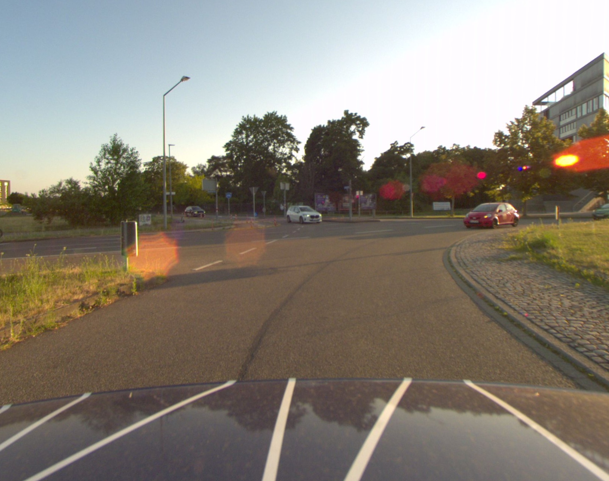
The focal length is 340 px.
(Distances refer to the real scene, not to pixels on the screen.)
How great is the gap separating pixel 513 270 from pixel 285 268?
5.22 metres

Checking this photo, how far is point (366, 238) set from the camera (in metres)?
15.9

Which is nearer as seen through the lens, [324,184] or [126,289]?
[126,289]

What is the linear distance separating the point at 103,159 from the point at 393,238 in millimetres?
25217

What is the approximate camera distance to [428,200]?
6992 cm

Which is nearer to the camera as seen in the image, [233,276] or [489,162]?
[233,276]

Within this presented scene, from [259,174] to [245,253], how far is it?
5944cm

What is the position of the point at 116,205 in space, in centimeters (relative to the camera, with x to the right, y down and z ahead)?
(-1575, -294, 2783)

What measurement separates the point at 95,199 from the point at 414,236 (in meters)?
24.5

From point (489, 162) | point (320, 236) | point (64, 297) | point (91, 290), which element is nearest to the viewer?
point (64, 297)

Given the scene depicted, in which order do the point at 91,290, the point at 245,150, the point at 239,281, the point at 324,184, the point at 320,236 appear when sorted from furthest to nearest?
1. the point at 245,150
2. the point at 324,184
3. the point at 320,236
4. the point at 239,281
5. the point at 91,290

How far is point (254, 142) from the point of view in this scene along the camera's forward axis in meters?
61.3

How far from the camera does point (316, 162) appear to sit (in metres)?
52.4

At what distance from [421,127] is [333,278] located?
115 ft

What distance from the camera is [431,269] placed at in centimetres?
846

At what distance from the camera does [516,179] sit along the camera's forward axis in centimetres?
3958

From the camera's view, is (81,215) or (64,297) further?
(81,215)

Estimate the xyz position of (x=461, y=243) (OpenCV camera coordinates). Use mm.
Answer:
(5938, 71, 13264)

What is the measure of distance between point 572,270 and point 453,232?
1153 centimetres

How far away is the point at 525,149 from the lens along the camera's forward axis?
3895 centimetres

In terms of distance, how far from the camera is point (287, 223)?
30.2m

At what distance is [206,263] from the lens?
10056 millimetres

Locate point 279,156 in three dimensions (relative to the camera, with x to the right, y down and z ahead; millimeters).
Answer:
(-5390, -17842, 70810)
